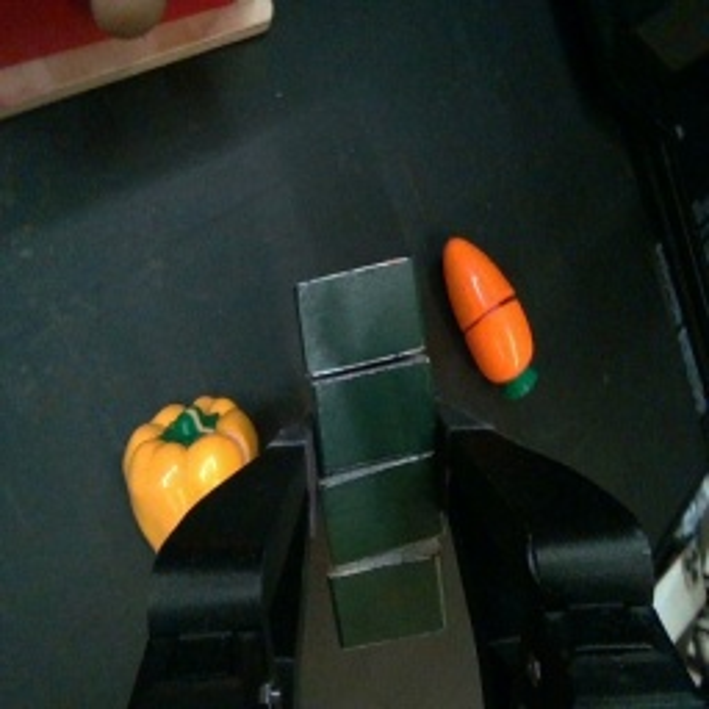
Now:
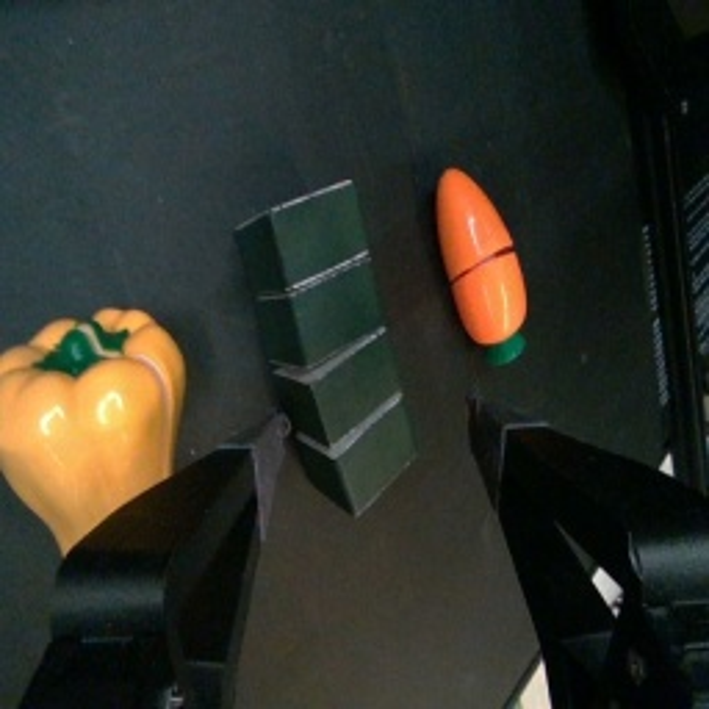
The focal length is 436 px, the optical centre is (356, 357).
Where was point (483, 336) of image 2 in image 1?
[497, 375]
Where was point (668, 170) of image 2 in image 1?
[673, 191]
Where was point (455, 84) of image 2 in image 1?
[453, 165]
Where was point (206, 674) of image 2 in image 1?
on the gripper
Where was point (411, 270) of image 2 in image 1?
[427, 328]
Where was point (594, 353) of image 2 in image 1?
[616, 374]
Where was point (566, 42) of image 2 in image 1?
[554, 104]
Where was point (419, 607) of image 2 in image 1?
[462, 629]
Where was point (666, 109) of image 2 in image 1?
[661, 139]
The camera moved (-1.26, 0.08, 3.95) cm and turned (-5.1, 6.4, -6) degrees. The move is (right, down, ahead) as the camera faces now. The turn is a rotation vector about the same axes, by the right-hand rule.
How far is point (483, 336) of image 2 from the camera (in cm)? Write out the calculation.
In image 1: (497, 375)
Lens distortion: small
Without the rotation = (497, 375) rotated by (5.1, -6.4, 6) degrees = (444, 348)
Disparity in x = 444 - 483 = -39 px
Pixels from centre = 444 - 356 = 88 px
Depth = (focal length * move right - pixels from centre * move ahead) / disparity = (436 * (-1.26) - 88 * 3.95) / (-39) = (-549.36 - 347.6) / (-39) = -896.96 / (-39) = 23.0 cm
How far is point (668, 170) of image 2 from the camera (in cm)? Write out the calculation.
In image 1: (673, 191)
Lens distortion: small, but non-square pixels can throw off triangulation
Depth ≈ 35.9 cm
